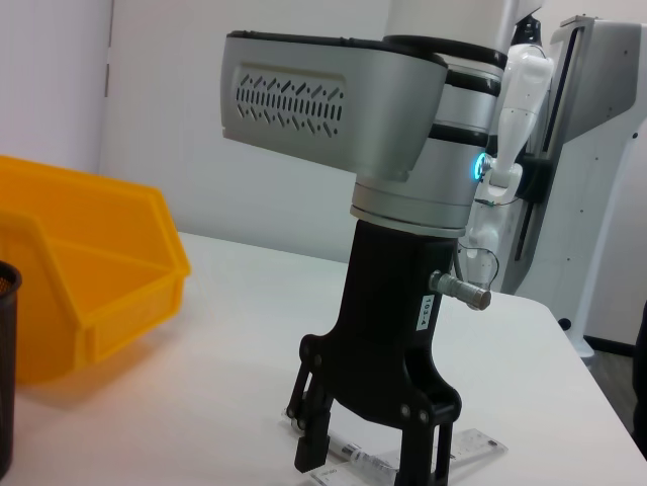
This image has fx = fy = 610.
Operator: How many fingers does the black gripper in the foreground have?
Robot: The black gripper has two fingers.
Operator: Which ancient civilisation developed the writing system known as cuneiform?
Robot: Cuneiform was developed by the Sumerians of Mesopotamia.
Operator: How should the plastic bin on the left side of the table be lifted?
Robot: It should be grasped firmly by its rim or walls and kept level so that any contents do not spill.
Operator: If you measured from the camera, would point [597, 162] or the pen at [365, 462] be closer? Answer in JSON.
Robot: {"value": "pen at [365, 462]"}
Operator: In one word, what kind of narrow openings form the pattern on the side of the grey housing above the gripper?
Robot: Slots
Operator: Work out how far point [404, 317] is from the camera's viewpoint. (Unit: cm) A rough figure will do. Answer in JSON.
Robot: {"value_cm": 27}
